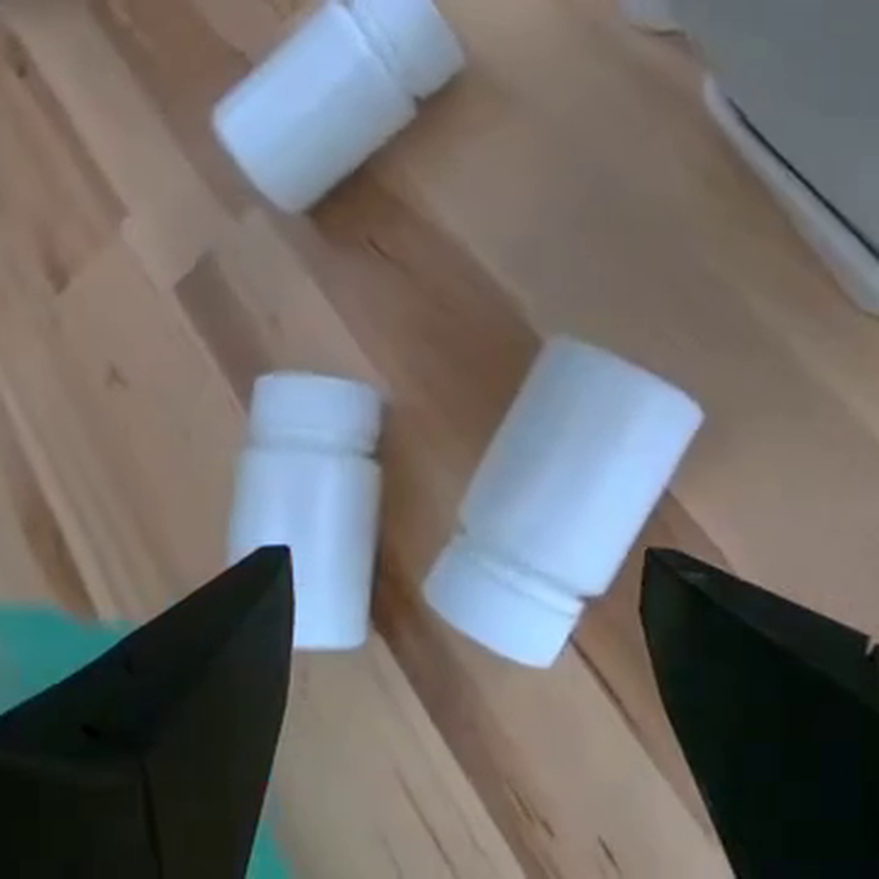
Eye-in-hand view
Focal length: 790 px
What's the depth to the bottle at [306, 491]? In centimeters, please.
20.3 cm.
Grasp planning: width of the white cap at [311, 411]? In centimeters, please.
1.9 cm.
How long is the white cap at [311, 411] in reality? In centimeters, please.
3.5 cm.
